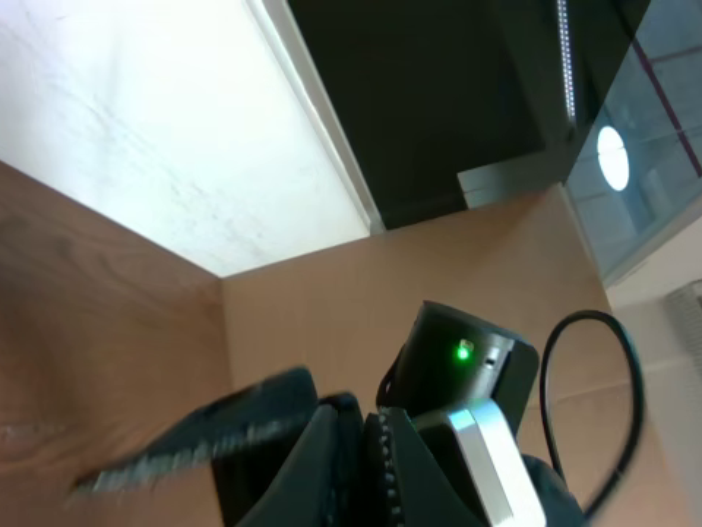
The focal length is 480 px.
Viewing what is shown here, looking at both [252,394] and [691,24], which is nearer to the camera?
[252,394]

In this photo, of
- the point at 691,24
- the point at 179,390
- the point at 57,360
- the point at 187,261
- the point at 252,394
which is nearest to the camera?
the point at 252,394

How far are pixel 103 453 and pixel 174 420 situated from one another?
174mm

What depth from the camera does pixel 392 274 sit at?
100.3 centimetres

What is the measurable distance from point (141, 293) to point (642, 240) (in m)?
1.93

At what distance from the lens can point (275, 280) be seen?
105.9 centimetres

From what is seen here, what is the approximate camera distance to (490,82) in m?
0.74

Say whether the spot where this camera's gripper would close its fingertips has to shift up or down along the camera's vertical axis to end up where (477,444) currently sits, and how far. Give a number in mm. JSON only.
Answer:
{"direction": "down", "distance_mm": 20}

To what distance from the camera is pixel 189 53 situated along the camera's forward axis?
1.565 ft

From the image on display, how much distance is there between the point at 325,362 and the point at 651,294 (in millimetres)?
2800

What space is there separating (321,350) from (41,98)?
2.189 feet

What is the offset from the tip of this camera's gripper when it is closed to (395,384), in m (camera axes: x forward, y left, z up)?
(0.161, -0.023, -0.031)

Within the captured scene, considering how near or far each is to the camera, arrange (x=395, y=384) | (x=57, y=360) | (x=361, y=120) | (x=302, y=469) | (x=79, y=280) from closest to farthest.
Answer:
1. (x=302, y=469)
2. (x=395, y=384)
3. (x=57, y=360)
4. (x=79, y=280)
5. (x=361, y=120)

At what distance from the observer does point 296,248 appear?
1018 mm

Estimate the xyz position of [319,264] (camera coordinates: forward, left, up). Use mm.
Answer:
(1047, 68, -2)

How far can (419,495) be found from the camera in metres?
0.06

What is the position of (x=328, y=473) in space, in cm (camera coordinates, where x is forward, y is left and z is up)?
(7.0, 0.3, -3.1)

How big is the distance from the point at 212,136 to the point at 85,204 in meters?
0.24

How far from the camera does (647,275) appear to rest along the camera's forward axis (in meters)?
2.35

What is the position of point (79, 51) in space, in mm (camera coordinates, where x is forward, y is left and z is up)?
(447, 254, 198)

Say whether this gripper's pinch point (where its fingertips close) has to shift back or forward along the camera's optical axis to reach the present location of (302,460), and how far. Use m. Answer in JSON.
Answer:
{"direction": "back", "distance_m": 0.025}

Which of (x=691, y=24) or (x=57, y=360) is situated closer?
(x=57, y=360)

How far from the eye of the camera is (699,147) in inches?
53.67

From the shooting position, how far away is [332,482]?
75mm

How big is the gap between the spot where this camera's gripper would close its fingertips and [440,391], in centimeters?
15.3

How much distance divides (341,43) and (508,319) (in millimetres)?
598
